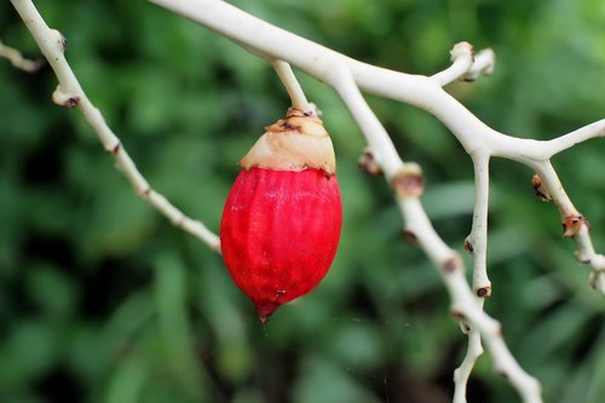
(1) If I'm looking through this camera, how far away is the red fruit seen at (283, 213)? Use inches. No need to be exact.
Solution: By my estimate, the red fruit seen at (283, 213) is 8 inches from the camera.
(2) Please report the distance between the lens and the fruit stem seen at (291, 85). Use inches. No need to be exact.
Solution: Seen from the camera, the fruit stem seen at (291, 85) lies at a depth of 8 inches.
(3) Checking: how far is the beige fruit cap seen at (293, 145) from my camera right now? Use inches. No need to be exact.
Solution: Looking through the camera, the beige fruit cap seen at (293, 145) is about 9 inches away.
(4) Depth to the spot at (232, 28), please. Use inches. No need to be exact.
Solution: The spot at (232, 28) lies at roughly 8 inches from the camera.
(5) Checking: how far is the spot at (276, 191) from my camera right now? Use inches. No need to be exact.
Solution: The spot at (276, 191) lies at roughly 8 inches from the camera.
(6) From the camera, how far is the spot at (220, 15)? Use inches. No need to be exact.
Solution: Along the camera's viewing axis, the spot at (220, 15) is 8 inches out.
